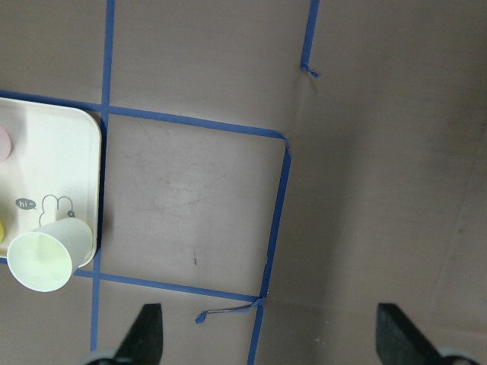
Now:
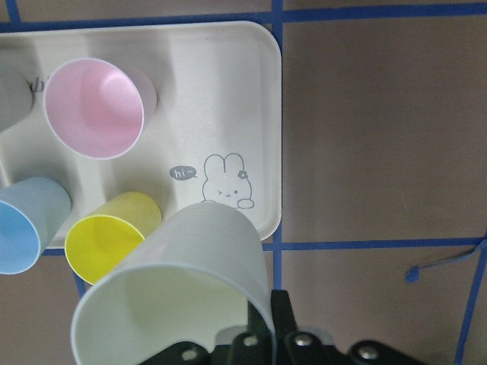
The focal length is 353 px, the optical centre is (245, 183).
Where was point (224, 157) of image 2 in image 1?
[57, 198]
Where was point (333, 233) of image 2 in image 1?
[140, 273]
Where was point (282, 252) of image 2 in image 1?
[100, 280]
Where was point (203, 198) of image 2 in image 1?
[39, 226]
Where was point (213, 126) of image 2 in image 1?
[52, 174]
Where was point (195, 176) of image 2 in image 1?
[34, 208]
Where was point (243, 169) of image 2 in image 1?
[71, 210]
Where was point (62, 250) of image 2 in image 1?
out of view
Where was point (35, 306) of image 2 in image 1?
out of view
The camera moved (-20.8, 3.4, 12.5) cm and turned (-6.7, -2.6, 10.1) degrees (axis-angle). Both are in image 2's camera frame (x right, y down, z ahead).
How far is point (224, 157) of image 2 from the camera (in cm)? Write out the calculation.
In image 1: (57, 198)
Lens distortion: small
Corrected for the turn = (57, 198) rotated by (6.7, 2.6, -10.1) degrees = (79, 188)
Parallax in x = 79 - 224 = -145 px
Pixels from centre = 79 - 245 = -166 px
Depth = (focal length * move right - pixels from centre * move ahead) / parallax = (353 * (-20.8) - (-166) * 12.5) / (-145) = (-7342.4 - (-2075)) / (-145) = -5267.4 / (-145) = 36.3 cm
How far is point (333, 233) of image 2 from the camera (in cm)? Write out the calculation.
In image 1: (140, 273)
Lens distortion: small
Corrected for the turn = (140, 273) rotated by (6.7, 2.6, -10.1) degrees = (173, 244)
Parallax in x = 173 - 333 = -160 px
Pixels from centre = 173 - 245 = -72 px
Depth = (focal length * move right - pixels from centre * move ahead) / parallax = (353 * (-20.8) - (-72) * 12.5) / (-160) = (-7342.4 - (-900)) / (-160) = -6442.4 / (-160) = 40.3 cm
